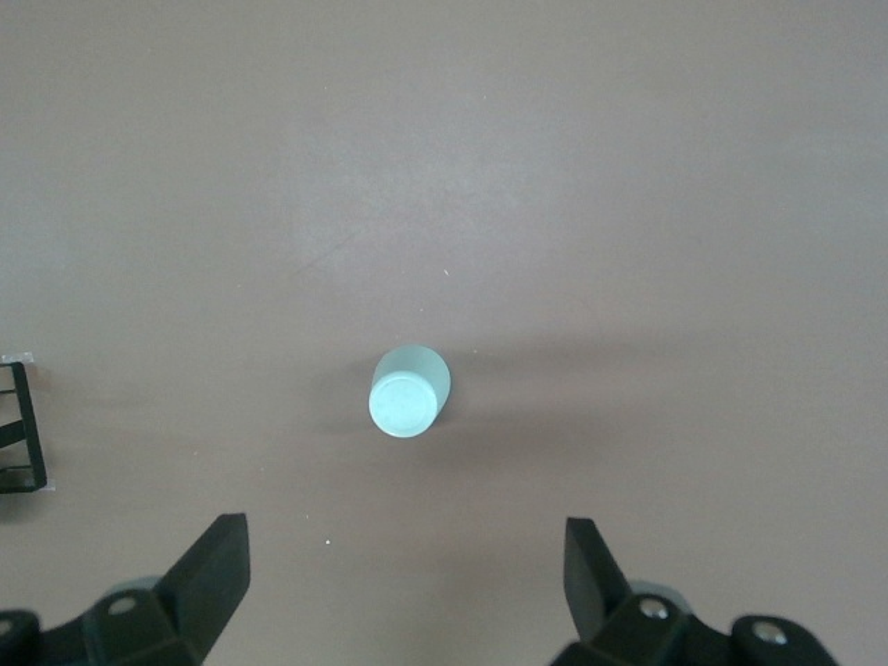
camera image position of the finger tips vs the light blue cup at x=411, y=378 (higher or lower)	lower
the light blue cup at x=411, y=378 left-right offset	left: 1.6 cm
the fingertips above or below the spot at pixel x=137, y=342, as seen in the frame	below
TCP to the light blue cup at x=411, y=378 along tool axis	26.9 cm
